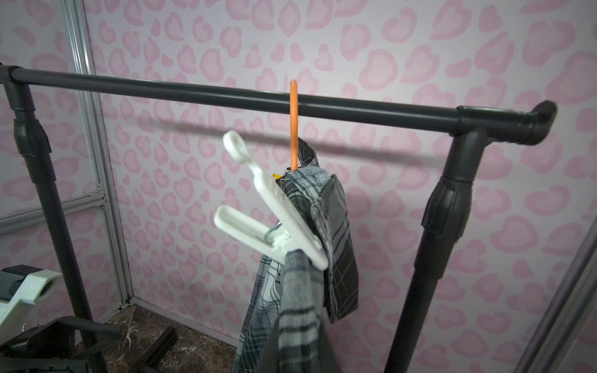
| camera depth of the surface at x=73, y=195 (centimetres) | 62.4 |
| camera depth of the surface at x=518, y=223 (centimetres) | 40.4 |
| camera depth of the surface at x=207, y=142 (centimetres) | 56.8 |
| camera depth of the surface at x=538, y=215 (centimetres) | 39.1 |
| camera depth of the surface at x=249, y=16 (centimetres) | 46.1 |
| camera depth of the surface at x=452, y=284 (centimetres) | 46.7 |
